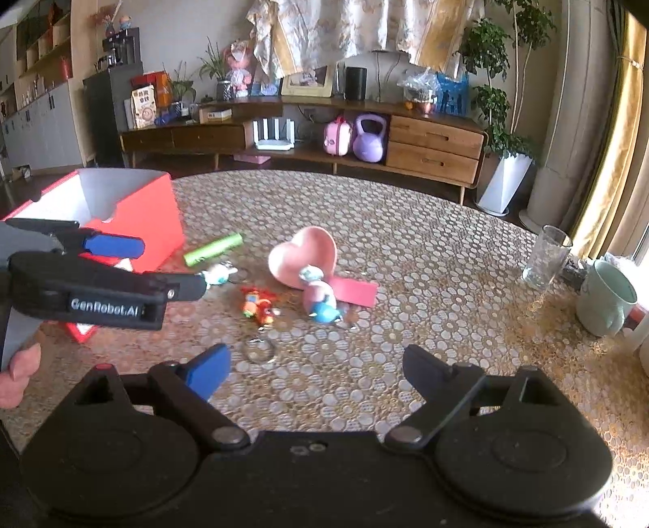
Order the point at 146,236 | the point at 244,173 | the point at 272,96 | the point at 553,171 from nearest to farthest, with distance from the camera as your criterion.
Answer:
the point at 146,236 < the point at 244,173 < the point at 553,171 < the point at 272,96

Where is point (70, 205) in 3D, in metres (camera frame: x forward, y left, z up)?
(0.407, 0.461, 0.130)

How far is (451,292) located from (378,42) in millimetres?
1611

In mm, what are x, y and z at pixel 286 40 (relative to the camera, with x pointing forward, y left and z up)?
(1403, 199, 1412)

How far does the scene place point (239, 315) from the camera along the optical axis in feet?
0.991

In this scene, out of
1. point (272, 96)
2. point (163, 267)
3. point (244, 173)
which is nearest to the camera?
point (163, 267)

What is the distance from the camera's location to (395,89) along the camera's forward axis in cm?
155.4

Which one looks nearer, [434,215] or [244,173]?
[434,215]

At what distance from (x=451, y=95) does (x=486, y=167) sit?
0.497 metres

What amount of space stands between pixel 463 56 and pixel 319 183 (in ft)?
4.545

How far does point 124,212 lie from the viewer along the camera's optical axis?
27.9 centimetres

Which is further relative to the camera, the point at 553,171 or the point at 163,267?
the point at 553,171

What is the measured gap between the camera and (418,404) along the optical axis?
0.231m

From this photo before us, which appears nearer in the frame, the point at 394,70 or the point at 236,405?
the point at 236,405

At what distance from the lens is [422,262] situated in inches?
14.91

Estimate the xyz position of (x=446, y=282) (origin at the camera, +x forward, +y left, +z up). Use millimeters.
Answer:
(351, -157, -8)

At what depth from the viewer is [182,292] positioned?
0.612 feet

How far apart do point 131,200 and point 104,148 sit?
100.69 inches

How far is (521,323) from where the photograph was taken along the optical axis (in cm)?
29.8

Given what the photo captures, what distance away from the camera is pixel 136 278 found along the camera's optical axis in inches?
5.50

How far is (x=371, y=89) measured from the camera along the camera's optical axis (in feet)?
5.238

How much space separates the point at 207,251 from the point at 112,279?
24.7 cm

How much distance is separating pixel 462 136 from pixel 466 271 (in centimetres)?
129.7
